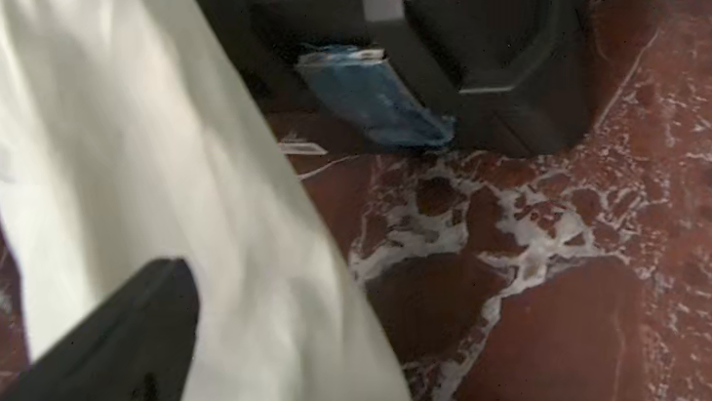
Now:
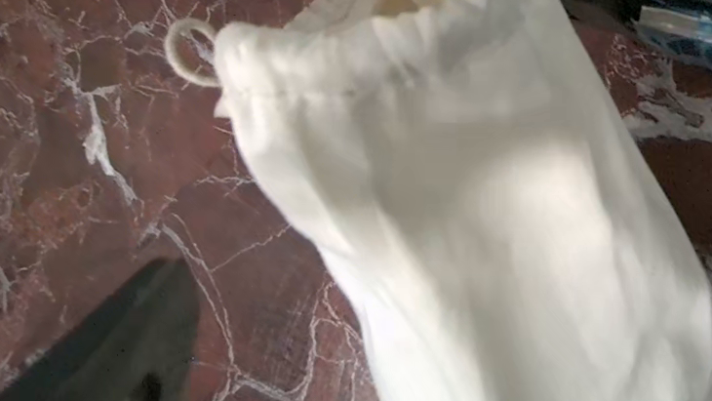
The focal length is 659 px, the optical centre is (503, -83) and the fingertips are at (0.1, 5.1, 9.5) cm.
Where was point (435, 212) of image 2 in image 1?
[55, 79]
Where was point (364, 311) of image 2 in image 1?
[7, 177]
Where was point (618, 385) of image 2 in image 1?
[230, 300]
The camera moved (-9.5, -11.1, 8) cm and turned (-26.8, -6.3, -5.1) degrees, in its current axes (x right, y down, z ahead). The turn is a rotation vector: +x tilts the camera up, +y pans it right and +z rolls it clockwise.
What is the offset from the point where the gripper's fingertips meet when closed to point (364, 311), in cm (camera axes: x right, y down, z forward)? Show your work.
Match in image 1: (7, 177)
Lens distortion: small
Corrected for the turn = (7, 177) rotated by (26.8, 6.3, 5.1) degrees = (128, -186)
Shift in y = -186 − 311 = -497 px
Pixels from centre = -186 − (-83) = -103 px
Depth = (focal length × move down − pixels from centre × move ahead) ÷ shift = (659 × (-11.1) − (-103) × 8) ÷ (-497) = (-7314.9 − (-824)) ÷ (-497) = -6490.9 ÷ (-497) = 13.1 cm
Right of the camera ≈ -2.8 cm
Down from the camera ≈ 7.3 cm
From the fingertips = (right, down, depth) − fingertips = (-2.8, 7.3, 13.1) − (0.1, 5.1, 9.5) = (-2.9, 2.2, 3.6) cm
Would closing now pinch that exact spot? no
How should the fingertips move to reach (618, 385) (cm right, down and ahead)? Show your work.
Match in image 1: (230, 300)
Lens distortion: small
Corrected for the turn = (230, 300) rotated by (26.8, 6.3, 5.1) degrees = (326, -68)
Shift in y = -68 − 385 = -453 px
Pixels from centre = -68 − (-83) = 15 px
Depth = (focal length × move down − pixels from centre × move ahead) ÷ shift = (659 × (-11.1) − 15 × 8) ÷ (-453) = (-7314.9 − 120) ÷ (-453) = -7434.9 ÷ (-453) = 16.4 cm
Right of the camera ≈ 2.9 cm
Down from the camera ≈ 10.9 cm
From the fingertips = (right, down, depth) − fingertips = (2.9, 10.9, 16.4) − (0.1, 5.1, 9.5) = (2.8, 5.8, 6.9) cm
Would closing now pinch that exact spot? no
